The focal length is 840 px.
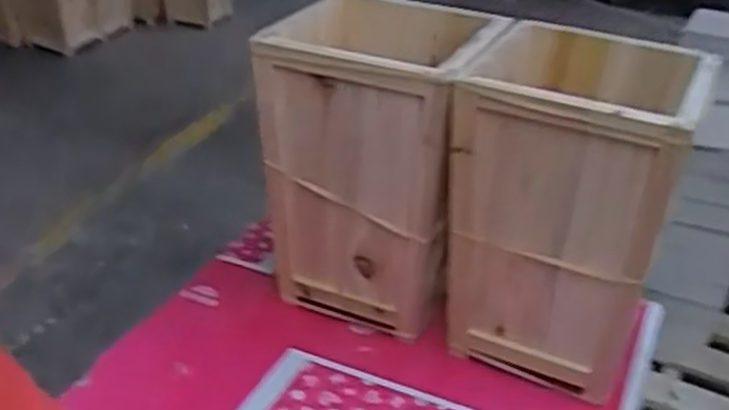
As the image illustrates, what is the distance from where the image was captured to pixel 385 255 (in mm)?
1058

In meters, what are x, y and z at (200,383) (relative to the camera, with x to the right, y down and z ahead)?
(-0.205, 0.223, 1.048)

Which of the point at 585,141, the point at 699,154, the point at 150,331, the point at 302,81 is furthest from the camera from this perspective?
the point at 699,154

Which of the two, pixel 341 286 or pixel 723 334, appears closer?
pixel 341 286

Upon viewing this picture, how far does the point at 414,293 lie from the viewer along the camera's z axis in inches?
45.21

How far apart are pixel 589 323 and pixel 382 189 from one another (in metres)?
0.287

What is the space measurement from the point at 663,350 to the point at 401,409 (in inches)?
35.82

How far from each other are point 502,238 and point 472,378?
200 mm

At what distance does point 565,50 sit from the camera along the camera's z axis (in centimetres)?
105.5

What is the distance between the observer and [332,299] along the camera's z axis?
3.678 feet

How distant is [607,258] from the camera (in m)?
0.928

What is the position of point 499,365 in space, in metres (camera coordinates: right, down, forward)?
(0.170, 0.202, 1.059)

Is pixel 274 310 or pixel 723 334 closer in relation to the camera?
pixel 274 310

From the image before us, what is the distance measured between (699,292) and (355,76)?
1.015 metres

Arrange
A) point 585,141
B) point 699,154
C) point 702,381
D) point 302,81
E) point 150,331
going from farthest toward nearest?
point 702,381, point 699,154, point 150,331, point 302,81, point 585,141

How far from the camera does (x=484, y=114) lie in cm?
87.8

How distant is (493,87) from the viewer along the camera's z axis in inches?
33.85

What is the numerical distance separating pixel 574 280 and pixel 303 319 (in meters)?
0.379

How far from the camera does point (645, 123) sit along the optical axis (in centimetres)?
82.2

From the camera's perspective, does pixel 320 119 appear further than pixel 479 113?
Yes

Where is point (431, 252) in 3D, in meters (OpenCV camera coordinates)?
(0.085, 0.061, 1.066)

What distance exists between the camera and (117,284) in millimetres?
1997

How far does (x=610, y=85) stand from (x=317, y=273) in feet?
1.482
